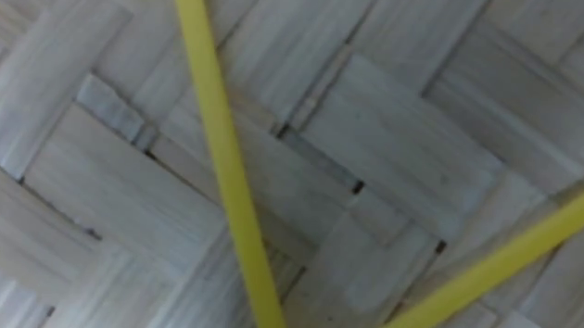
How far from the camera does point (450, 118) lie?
0.117 m

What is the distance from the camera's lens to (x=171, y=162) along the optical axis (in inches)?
4.43

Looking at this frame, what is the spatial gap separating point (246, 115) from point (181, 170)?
0.45 inches

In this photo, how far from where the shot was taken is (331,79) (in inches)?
4.60

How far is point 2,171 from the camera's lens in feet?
0.370

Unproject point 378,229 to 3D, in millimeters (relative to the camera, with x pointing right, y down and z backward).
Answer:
(12, 9, -117)

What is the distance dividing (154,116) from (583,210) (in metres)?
0.060

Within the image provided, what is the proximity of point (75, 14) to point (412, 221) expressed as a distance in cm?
5.4

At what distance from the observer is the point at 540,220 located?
4.56 inches

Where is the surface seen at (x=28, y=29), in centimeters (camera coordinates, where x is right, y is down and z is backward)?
(-3.5, -1.8, -11.3)

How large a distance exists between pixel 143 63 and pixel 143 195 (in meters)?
0.018

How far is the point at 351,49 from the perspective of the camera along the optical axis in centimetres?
11.7

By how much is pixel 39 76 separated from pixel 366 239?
0.050 m

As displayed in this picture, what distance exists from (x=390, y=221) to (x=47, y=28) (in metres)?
0.054

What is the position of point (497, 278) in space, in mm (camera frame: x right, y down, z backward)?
(28, 16, -116)

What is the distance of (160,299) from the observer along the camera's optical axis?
0.369ft

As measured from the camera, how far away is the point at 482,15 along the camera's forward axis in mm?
116

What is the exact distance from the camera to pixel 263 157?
0.113m
